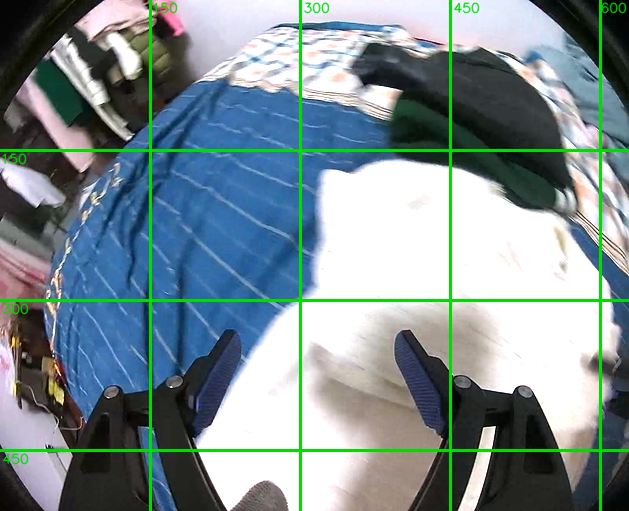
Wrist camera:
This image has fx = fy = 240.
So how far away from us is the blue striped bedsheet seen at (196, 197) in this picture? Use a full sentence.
As far as I can tell, the blue striped bedsheet seen at (196, 197) is 13.4 in from the camera.
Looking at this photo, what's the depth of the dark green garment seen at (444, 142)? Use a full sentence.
The z-distance from the camera to the dark green garment seen at (444, 142) is 10.9 in.
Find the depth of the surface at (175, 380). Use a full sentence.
Looking through the camera, the surface at (175, 380) is about 2.6 in away.
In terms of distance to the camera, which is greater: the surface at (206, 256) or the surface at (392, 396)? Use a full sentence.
Measured from the camera, the farther of the surface at (206, 256) and the surface at (392, 396) is the surface at (206, 256).
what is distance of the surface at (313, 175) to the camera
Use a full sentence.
The surface at (313, 175) is at a depth of 12.9 in.
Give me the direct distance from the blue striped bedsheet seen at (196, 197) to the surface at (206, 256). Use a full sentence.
The blue striped bedsheet seen at (196, 197) and the surface at (206, 256) sit about 4.6 in from each other.
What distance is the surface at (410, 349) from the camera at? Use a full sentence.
As far as I can tell, the surface at (410, 349) is 3.6 in from the camera.
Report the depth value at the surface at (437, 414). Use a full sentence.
The surface at (437, 414) lies at roughly 2.4 in from the camera.
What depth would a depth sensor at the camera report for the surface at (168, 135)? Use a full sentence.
The z-distance from the camera to the surface at (168, 135) is 16.3 in.
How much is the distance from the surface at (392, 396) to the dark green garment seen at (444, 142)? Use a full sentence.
The surface at (392, 396) and the dark green garment seen at (444, 142) are 13.2 in apart.
